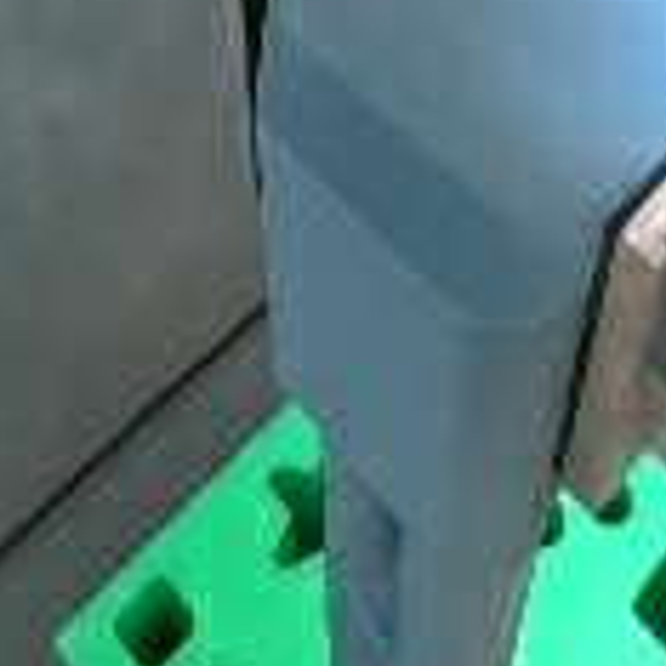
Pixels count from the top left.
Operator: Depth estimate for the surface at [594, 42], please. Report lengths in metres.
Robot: About 0.134 meters
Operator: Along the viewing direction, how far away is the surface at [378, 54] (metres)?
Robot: About 0.132 meters
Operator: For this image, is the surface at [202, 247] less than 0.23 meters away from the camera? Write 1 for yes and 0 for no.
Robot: 0
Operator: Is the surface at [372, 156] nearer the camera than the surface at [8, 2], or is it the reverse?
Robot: The surface at [372, 156]
